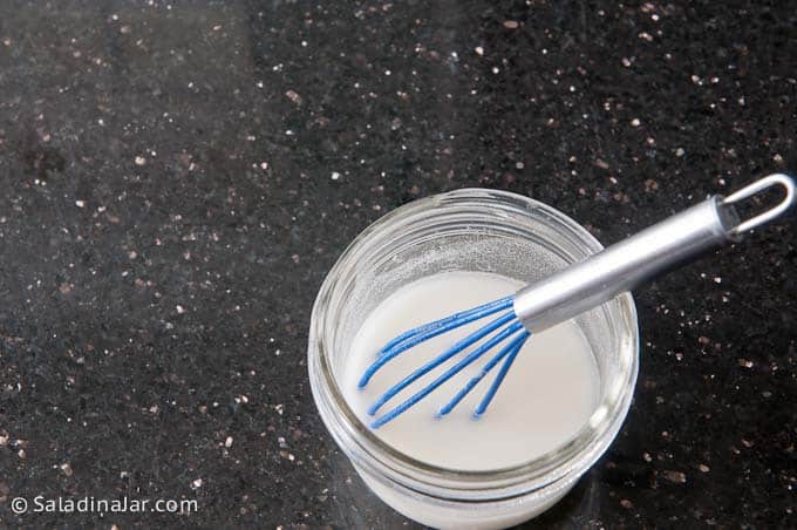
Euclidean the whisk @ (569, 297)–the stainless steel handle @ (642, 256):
26 mm
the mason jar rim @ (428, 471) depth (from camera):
455 mm
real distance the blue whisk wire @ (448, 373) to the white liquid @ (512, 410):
26 mm
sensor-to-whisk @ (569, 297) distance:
443 mm
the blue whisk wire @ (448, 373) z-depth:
477 mm
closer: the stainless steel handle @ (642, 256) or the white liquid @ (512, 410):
the stainless steel handle
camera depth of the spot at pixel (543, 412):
491 mm
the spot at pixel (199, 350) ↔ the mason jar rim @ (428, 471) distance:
112 mm
